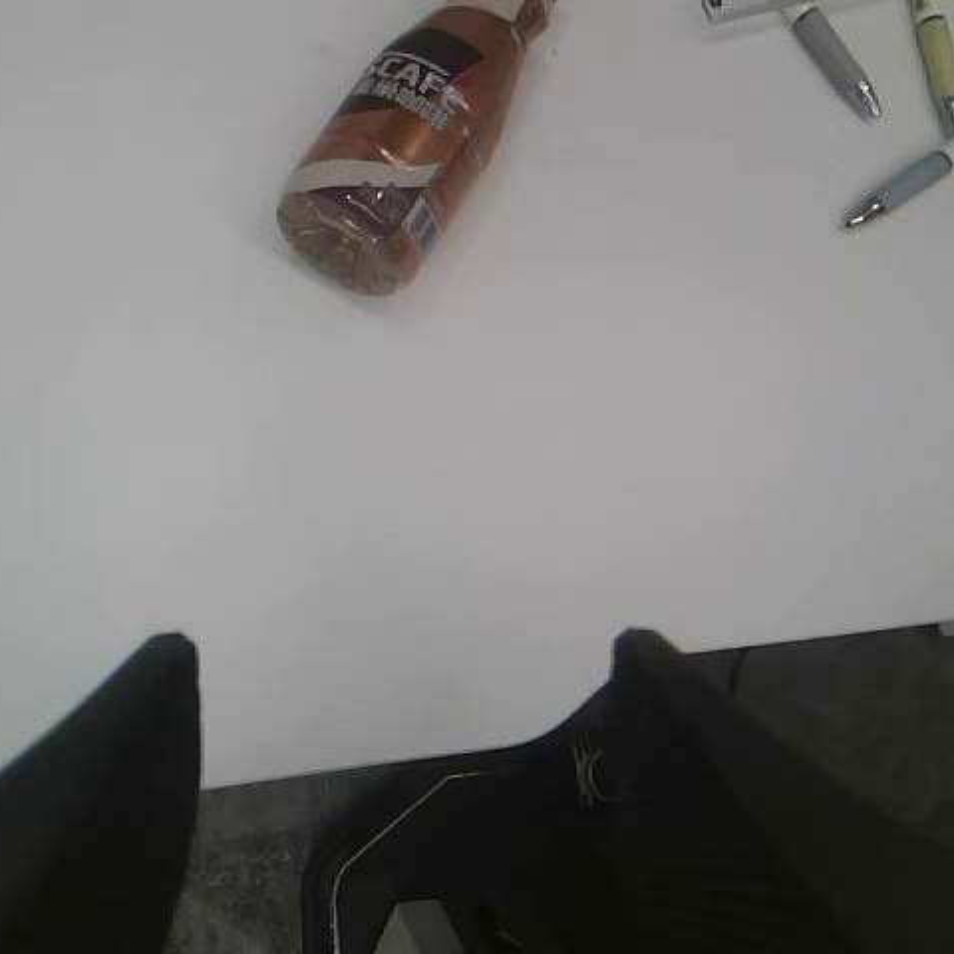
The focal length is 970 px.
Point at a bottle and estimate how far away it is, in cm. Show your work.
Pixel: (376, 189)
Opposite edges: (358, 80), (481, 166)
Size in the image = √((481 − 358)² + (166 − 80)²) = 150 px
Physical size ≈ 5.5 cm
Distance = focal length × physical size / size in the image = 970 × 5.5 / 150 = 35.6 cm
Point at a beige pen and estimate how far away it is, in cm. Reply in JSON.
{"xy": [937, 30], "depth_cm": 43.9}
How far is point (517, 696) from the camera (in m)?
0.363
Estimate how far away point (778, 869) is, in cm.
7.2
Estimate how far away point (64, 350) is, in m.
0.373
